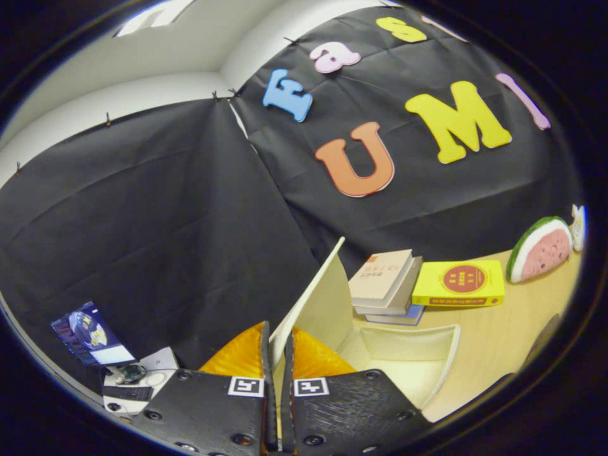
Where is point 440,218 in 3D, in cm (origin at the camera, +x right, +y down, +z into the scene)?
(54.4, -4.4, 67.3)

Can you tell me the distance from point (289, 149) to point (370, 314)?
0.903m

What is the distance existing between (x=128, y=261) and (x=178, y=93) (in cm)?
114.4

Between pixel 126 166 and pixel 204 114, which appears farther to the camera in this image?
pixel 204 114

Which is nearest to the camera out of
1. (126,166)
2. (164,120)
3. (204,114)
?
(126,166)

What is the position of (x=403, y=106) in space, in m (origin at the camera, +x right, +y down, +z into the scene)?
(0.393, -0.526, 0.567)

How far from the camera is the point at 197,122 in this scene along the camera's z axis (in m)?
0.845

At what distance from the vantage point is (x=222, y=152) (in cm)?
92.5

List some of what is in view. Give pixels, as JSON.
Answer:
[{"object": "yellow book", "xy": [461, 283]}, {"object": "light wooden table", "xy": [506, 335]}, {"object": "open white box", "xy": [411, 361]}, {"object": "lit screen", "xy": [90, 332]}, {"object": "watermelon-slice toy", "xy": [539, 248]}]

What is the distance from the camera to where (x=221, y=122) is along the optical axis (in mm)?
935

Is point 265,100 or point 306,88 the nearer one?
point 306,88

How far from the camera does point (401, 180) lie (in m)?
0.724

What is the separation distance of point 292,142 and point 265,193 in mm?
333

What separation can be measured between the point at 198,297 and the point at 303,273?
0.557m

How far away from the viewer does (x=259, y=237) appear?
97.8 centimetres

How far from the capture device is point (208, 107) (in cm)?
88.9

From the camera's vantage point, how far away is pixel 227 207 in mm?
911

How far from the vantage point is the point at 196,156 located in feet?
2.736
